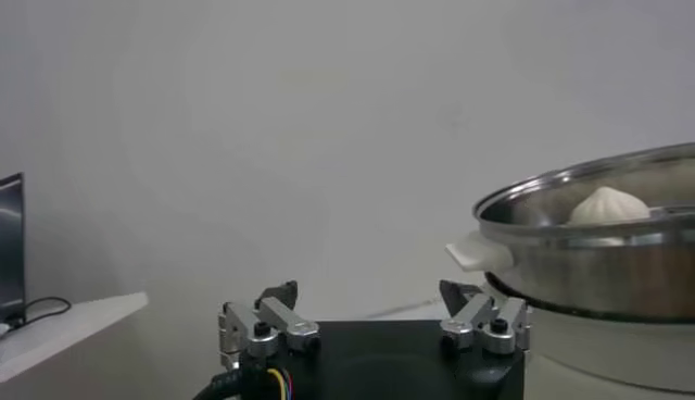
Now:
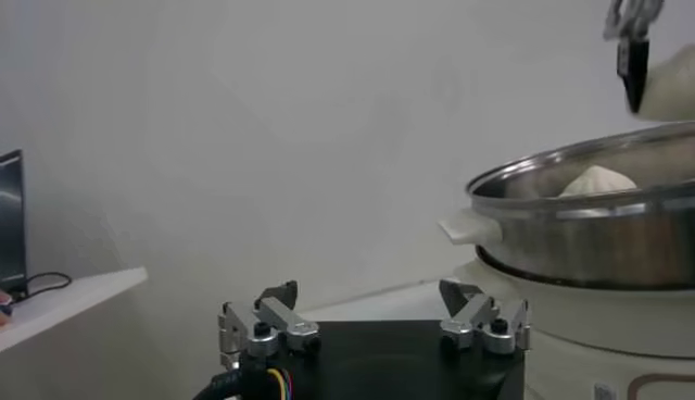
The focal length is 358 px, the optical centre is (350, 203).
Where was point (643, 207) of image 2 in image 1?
[660, 237]
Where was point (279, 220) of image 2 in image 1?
[282, 240]
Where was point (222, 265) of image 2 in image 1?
[224, 287]
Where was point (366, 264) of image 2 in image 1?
[370, 285]
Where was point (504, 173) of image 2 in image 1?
[511, 193]
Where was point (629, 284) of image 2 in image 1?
[647, 316]
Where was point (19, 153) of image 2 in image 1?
[19, 177]
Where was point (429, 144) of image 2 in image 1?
[432, 163]
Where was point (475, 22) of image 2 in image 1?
[476, 42]
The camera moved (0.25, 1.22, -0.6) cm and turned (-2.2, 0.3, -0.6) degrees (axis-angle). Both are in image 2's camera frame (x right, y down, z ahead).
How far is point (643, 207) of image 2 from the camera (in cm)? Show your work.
In image 1: (660, 237)
Lens distortion: small
Corrected for the turn = (660, 237) rotated by (2.2, -0.3, 0.6) degrees = (655, 226)
Shift in y = 226 - 207 = 19 px
Pixels from centre = 226 - 203 = 23 px
Depth = (focal length · move down - pixels from centre · move ahead) / shift = (358 · 1.22 - 23 · (-0.6)) / 19 = (436.76 - (-13.8)) / 19 = 450.56 / 19 = 23.7 cm
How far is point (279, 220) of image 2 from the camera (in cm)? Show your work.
In image 1: (282, 240)
Lens distortion: small
Corrected for the turn = (282, 240) rotated by (2.2, -0.3, 0.6) degrees = (280, 225)
Shift in y = 225 - 220 = 5 px, too small to triangulate
Estimated depth ≈ 72.1 cm
